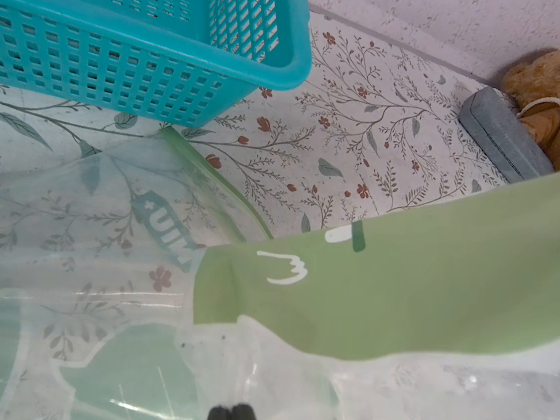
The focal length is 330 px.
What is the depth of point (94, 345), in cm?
20.5
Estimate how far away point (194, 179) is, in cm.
26.7
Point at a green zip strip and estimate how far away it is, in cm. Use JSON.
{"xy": [170, 134], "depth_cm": 27.0}
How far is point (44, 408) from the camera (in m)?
0.186
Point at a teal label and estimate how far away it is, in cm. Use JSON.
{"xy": [154, 210], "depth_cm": 24.6}
